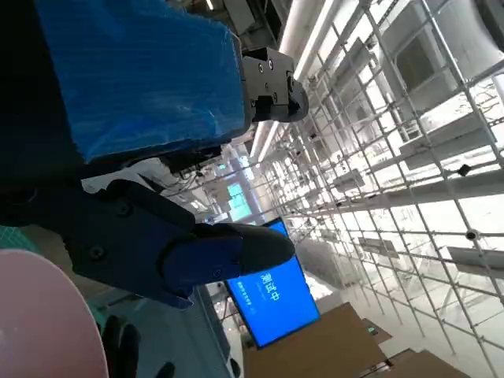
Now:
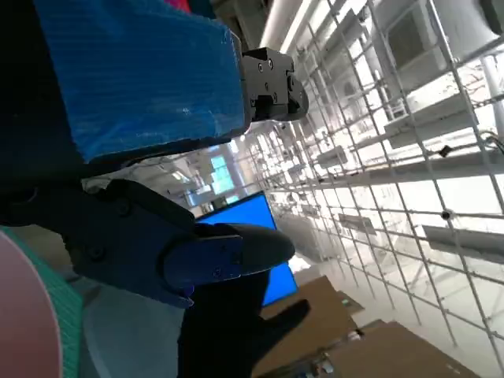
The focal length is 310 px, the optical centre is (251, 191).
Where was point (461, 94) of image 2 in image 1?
[475, 112]
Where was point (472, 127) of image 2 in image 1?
[490, 145]
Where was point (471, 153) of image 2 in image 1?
[491, 171]
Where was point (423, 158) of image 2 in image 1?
[441, 178]
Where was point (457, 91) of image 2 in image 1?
[470, 110]
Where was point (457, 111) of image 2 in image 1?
[473, 129]
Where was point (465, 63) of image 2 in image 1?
[477, 82]
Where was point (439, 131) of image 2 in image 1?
[456, 150]
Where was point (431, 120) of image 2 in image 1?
[447, 140]
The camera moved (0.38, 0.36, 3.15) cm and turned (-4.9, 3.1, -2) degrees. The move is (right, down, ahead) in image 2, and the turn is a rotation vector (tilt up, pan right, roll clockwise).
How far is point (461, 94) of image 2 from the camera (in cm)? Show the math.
Match in image 1: (475, 112)
Lens distortion: small
Without the rotation = (475, 112) rotated by (4.9, -3.1, 2) degrees = (458, 94)
Disparity in x = 458 - 461 = -3 px, too small to triangulate
Depth by eye ≈ 266.0 cm
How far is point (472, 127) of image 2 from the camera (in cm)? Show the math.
Match in image 1: (490, 145)
Lens distortion: small
Without the rotation = (490, 145) rotated by (4.9, -3.1, 2) degrees = (469, 128)
Disparity in x = 469 - 472 = -3 px, too small to triangulate
Depth by eye ≈ 267.7 cm
